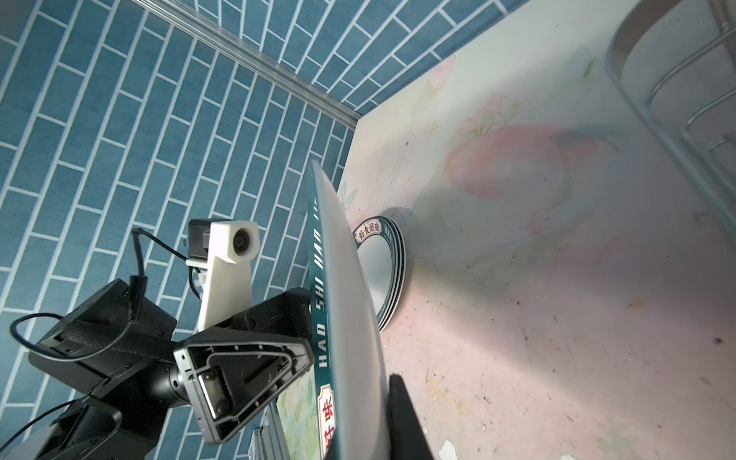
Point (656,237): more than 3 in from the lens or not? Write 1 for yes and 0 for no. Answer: 1
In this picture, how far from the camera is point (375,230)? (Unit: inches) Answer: 16.1
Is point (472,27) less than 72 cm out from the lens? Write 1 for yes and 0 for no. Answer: 1
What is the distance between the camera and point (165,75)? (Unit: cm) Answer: 52.8
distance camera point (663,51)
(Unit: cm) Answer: 18.3
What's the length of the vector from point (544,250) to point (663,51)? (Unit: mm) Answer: 151
